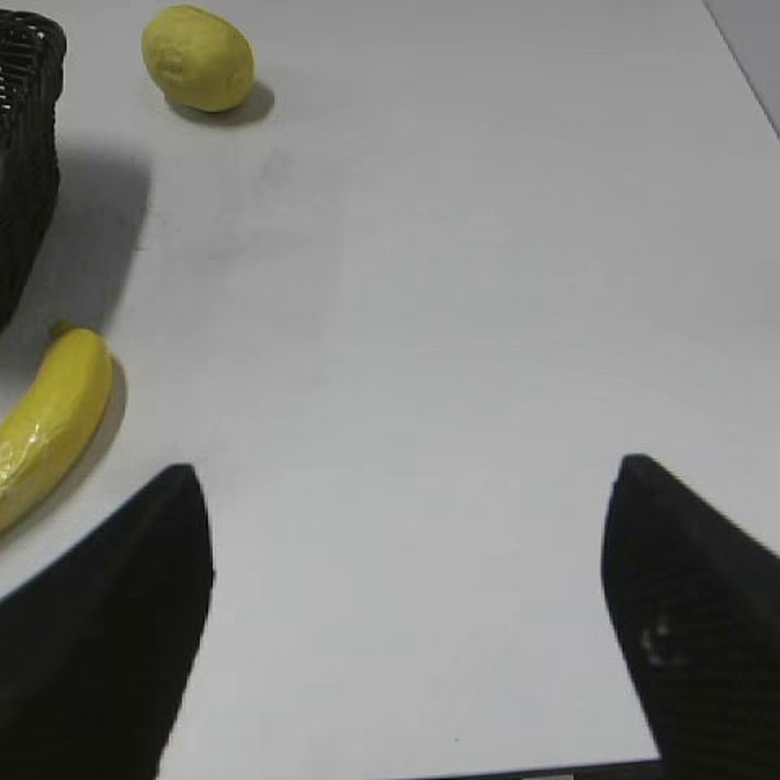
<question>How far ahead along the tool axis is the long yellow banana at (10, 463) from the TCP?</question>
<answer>Something like 20.6 centimeters.</answer>
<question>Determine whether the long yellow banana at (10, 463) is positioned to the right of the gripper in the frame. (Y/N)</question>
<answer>N.</answer>
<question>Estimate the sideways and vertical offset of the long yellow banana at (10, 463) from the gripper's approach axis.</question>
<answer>It's 17.2 centimeters left and 11.3 centimeters down.</answer>
